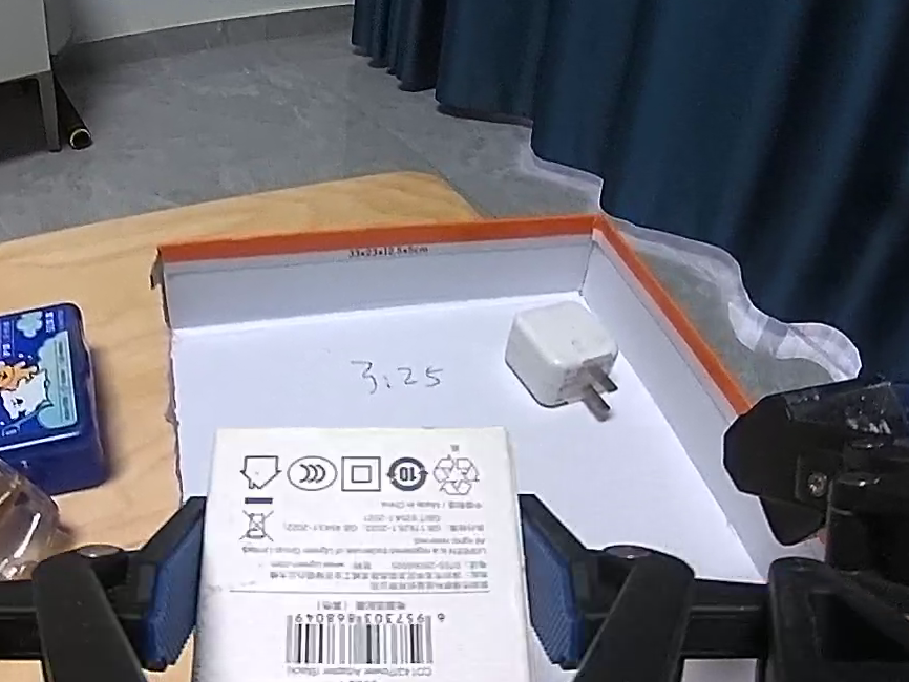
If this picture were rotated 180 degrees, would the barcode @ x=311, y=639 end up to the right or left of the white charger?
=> right
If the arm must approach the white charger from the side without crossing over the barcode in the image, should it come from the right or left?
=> right
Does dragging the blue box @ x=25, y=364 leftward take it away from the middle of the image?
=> yes
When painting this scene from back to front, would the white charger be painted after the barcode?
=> no
